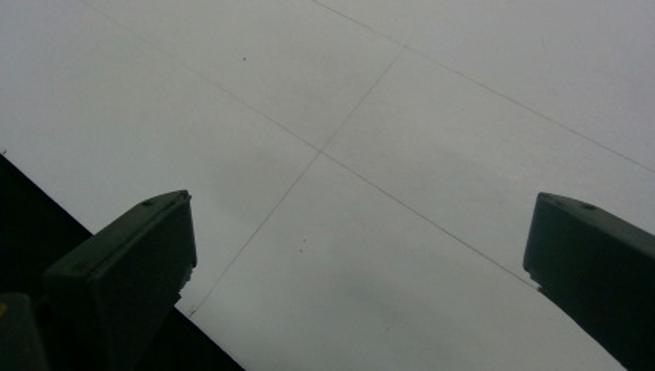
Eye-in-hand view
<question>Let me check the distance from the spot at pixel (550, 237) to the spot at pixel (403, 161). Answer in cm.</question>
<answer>10.8 cm</answer>
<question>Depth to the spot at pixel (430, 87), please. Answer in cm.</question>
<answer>20.6 cm</answer>
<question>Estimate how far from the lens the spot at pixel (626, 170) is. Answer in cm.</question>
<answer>18.3 cm</answer>
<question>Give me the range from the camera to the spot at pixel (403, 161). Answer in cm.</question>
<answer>18.9 cm</answer>
